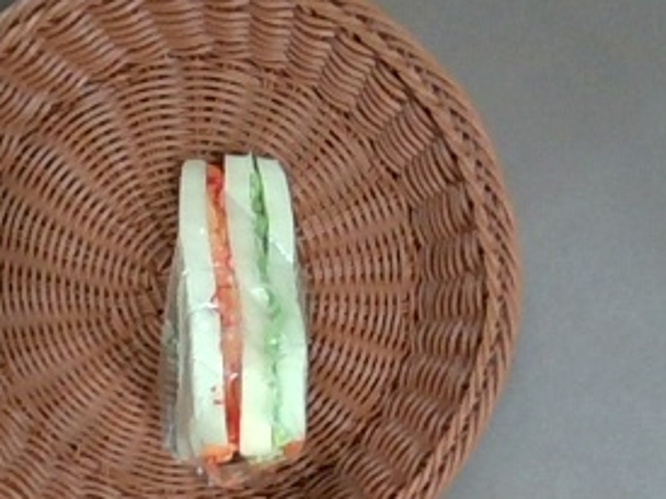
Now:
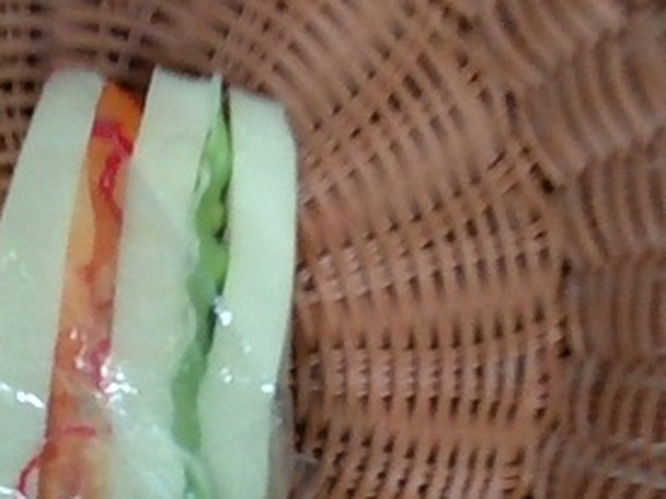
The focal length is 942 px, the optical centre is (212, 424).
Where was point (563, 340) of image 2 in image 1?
[415, 240]
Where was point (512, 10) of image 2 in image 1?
[362, 108]
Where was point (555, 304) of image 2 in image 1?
[408, 225]
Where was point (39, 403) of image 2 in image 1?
[211, 276]
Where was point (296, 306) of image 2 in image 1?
[296, 240]
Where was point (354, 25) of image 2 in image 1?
[300, 122]
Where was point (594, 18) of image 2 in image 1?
[391, 107]
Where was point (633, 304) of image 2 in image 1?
[435, 216]
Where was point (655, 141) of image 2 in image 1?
[424, 149]
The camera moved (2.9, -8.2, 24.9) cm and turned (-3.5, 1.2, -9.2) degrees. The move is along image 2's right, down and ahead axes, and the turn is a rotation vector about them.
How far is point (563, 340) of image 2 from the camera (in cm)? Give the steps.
In image 1: (415, 240)
Lens distortion: small
Corrected for the turn = (415, 240) rotated by (3.5, -1.2, 9.2) degrees = (429, 214)
Parallax in x = 429 − 563 = -134 px
Pixels from centre = 429 − 212 = 217 px
Depth = (focal length × move right − pixels from centre × move ahead) / parallax = (942 × 2.9 − 217 × 24.9) / (-134) = (2731.8 − 5403.3) / (-134) = -2671.5 / (-134) = 19.9 cm
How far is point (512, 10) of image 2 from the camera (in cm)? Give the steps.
In image 1: (362, 108)
Lens distortion: small
Corrected for the turn = (362, 108) rotated by (3.5, -1.2, 9.2) degrees = (399, 71)
Parallax in x = 399 − 512 = -113 px
Pixels from centre = 399 − 212 = 187 px
Depth = (focal length × move right − pixels from centre × move ahead) / parallax = (942 × 2.9 − 187 × 24.9) / (-113) = (2731.8 − 4656.3) / (-113) = -1924.5 / (-113) = 17.0 cm
